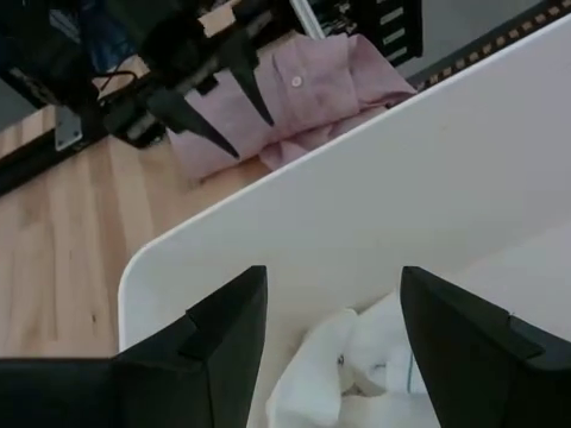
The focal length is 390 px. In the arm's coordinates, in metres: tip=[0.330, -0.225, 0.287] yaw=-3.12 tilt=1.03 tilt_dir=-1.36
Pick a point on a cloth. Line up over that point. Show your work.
Cloth: at (328, 81)
Going straight down, the gripper lands at: (406, 417)
Error right in the picture ≈ -0.030 m
Error up in the picture ≈ 0.359 m
Picture right, in the arm's axes = (cos(yaw), sin(yaw)) = (cos(-3.12), sin(-3.12)) = (-1.000, -0.022)
Picture up, in the arm's axes = (-sin(yaw), cos(yaw)) = (0.022, -1.000)
Move = error right × picture right + error up × picture up = -0.030 × (-1.000, -0.022) + 0.359 × (0.022, -1.000) = (0.038, -0.358) m
Goal = tip + move = (0.330, -0.225) + (0.038, -0.358) = (0.368, -0.583) m
Distance to move = √(0.038² + (-0.358)²) = 0.360 m
Lined up before moving (within 0.02 m)? 0.360 ≥ 0.02, so no
